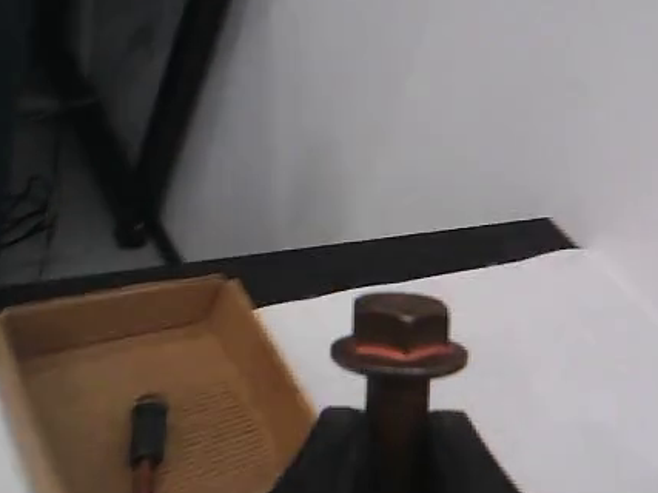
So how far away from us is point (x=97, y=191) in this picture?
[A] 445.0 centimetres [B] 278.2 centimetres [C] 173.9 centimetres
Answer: C
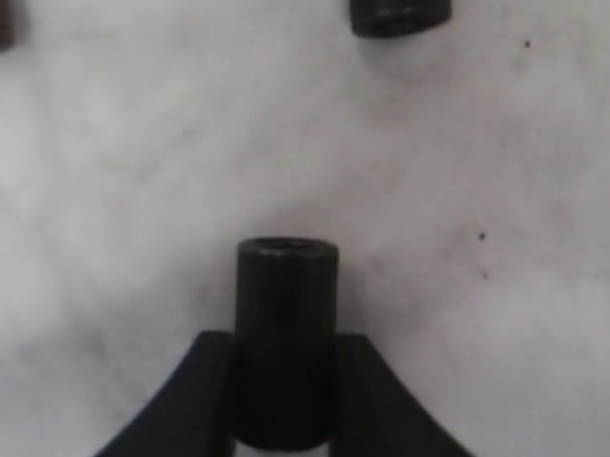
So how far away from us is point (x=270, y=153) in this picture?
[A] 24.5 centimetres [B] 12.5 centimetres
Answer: B
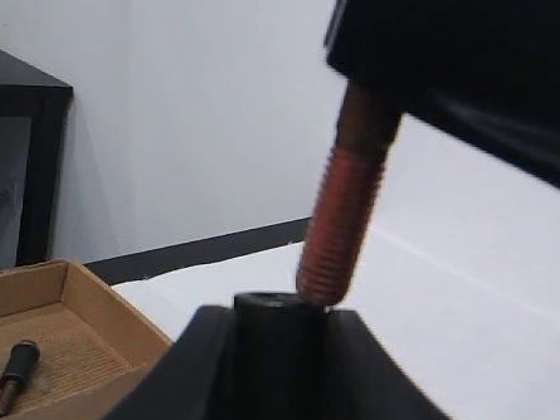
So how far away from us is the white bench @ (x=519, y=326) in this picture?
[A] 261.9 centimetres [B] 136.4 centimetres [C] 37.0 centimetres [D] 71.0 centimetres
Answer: D
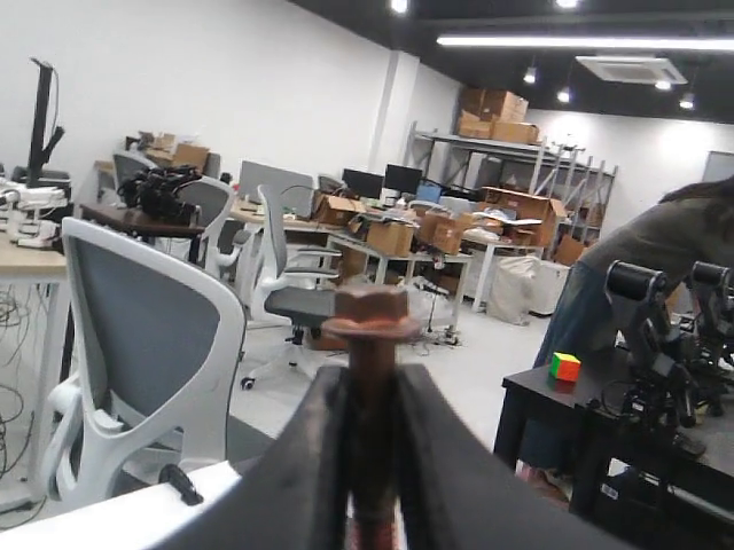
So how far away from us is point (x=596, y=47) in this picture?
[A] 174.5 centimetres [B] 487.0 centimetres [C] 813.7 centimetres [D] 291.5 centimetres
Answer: B
